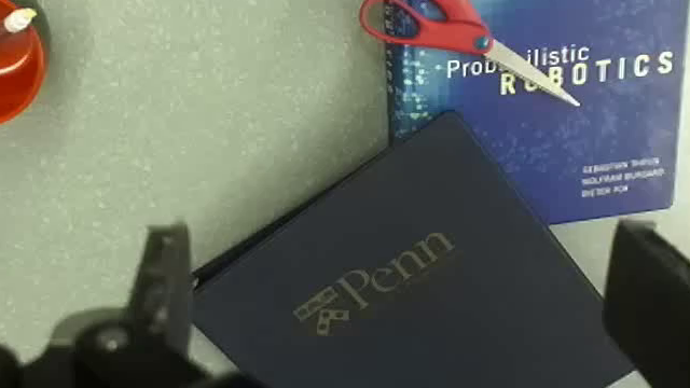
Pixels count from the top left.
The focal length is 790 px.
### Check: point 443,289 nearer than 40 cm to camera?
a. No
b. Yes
a

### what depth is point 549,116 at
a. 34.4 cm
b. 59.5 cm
b

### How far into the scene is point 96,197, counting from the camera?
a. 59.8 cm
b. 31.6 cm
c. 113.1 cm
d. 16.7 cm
a

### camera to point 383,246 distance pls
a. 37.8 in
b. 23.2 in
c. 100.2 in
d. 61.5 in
b

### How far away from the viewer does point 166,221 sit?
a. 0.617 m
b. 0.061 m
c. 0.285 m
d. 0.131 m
a

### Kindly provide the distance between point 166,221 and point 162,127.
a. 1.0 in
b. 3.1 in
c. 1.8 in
b

